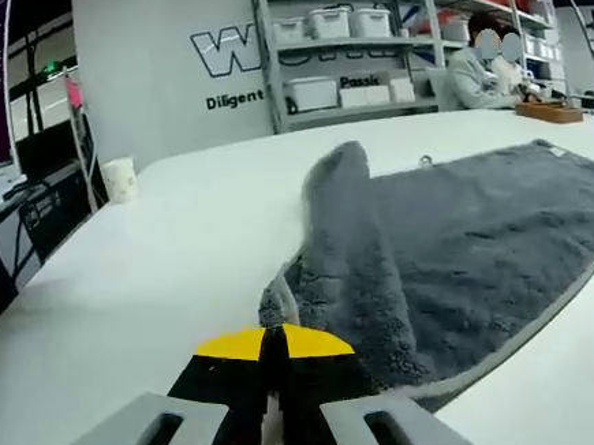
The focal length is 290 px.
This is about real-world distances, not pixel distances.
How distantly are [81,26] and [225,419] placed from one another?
3.023 m

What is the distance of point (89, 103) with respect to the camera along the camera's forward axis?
1889mm

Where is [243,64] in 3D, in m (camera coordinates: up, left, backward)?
(1.434, 0.465, -2.321)

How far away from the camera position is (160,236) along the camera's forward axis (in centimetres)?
34.6

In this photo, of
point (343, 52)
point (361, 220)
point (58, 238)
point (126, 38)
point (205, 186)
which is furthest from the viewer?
point (343, 52)

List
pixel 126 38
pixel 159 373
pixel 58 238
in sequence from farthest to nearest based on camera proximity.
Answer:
pixel 126 38 > pixel 58 238 > pixel 159 373

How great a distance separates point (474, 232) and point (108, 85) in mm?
2744

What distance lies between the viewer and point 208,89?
2324 mm

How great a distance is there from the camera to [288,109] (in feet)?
7.554

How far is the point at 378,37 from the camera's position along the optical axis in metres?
1.886

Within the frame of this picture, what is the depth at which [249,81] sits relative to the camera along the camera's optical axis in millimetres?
2390

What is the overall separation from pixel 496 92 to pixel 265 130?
6.566 feet

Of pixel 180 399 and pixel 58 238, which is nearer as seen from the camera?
pixel 180 399

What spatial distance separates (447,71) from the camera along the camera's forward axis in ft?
4.369

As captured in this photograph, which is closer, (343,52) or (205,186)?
(205,186)

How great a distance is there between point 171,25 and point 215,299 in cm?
273.6

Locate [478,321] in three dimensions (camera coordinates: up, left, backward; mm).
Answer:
(-65, -118, -152)

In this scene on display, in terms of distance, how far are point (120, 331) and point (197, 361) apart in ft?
0.526

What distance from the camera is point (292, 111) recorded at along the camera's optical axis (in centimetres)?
227.3

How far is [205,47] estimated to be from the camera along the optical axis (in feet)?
7.094

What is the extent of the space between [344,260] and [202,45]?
8.758 feet

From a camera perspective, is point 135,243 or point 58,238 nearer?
point 135,243

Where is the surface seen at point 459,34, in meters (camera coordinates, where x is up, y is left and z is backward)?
(1.858, -1.744, -2.158)
